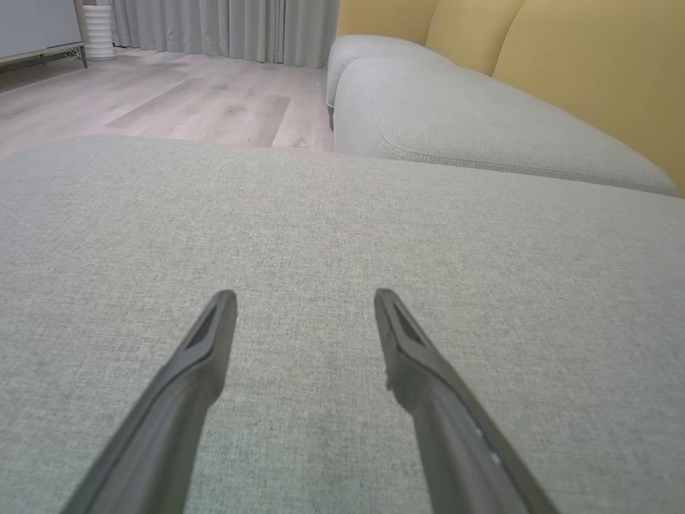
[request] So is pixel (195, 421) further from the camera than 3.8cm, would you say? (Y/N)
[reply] Y
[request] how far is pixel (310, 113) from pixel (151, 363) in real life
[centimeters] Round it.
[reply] 195cm
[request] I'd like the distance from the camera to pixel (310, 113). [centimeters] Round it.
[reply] 191cm
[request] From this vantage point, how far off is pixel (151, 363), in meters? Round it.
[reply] 0.14m
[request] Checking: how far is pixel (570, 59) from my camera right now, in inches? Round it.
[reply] 42in
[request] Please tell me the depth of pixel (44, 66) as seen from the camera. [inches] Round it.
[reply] 84in
